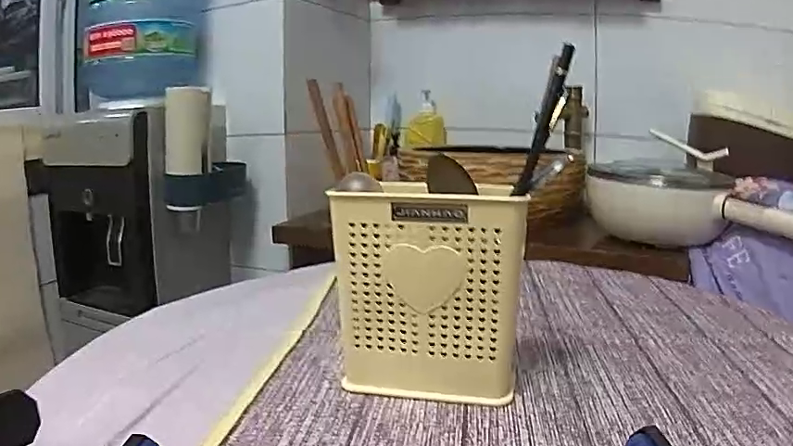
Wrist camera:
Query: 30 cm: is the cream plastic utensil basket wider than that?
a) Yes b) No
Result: b) No
